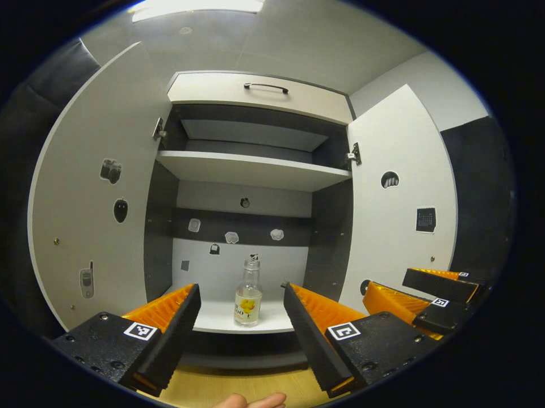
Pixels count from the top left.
How far is point (195, 190) from me, looking through this camera in centimeters?
Answer: about 57.1 centimeters
Point (340, 152) or point (93, 149): which one is farther away from the camera?
Answer: point (340, 152)
distance from camera to point (217, 137) in centimeters?
Answer: about 56.2 centimeters
Which object, point (342, 241) or point (151, 185), has more distance to the camera?
Answer: point (342, 241)
Say the depth of point (219, 259). In centimeters, please.
Answer: about 56.4 centimeters
